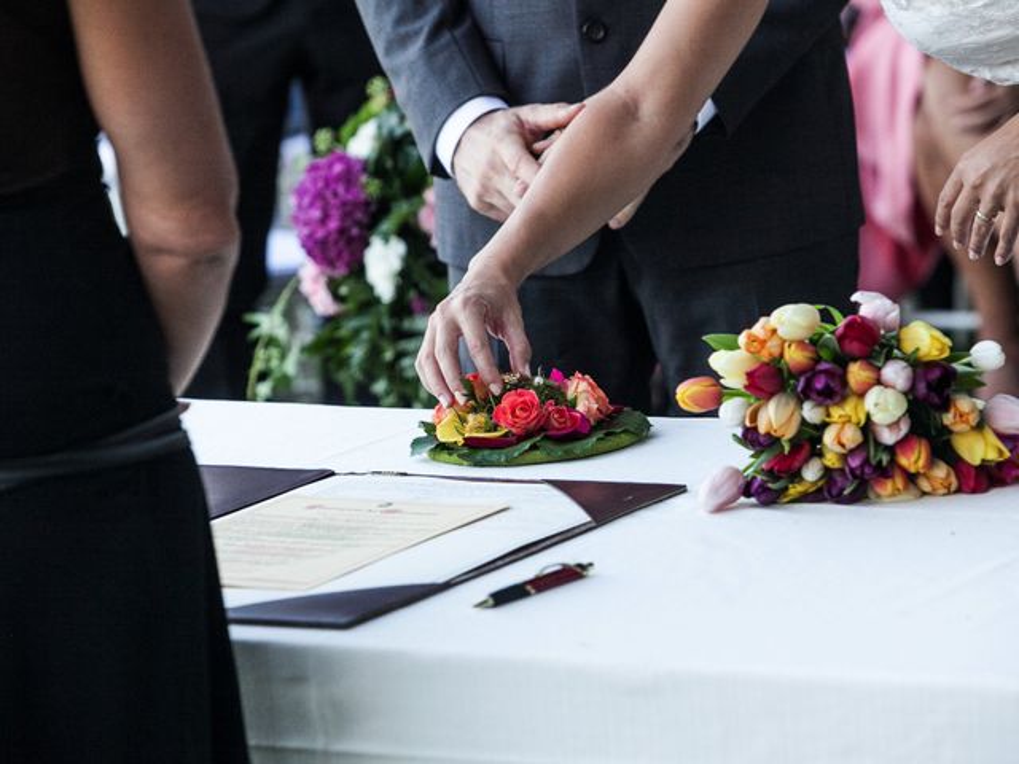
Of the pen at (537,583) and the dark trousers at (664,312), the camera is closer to the pen.
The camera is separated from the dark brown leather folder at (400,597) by 241.6cm.
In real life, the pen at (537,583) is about 12.0cm long.
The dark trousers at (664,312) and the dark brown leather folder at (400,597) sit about 111.1cm from each other.
